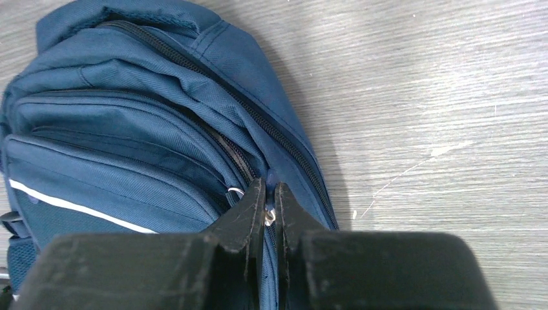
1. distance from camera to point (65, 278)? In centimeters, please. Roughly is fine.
3 cm
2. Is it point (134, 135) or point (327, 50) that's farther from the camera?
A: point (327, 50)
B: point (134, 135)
A
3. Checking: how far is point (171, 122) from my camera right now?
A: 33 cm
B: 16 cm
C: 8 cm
B
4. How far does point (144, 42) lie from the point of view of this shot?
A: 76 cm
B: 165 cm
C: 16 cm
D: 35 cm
C
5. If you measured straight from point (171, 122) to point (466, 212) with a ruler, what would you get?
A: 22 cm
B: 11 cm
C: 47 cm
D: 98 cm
A
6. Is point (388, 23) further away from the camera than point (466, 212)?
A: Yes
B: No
B
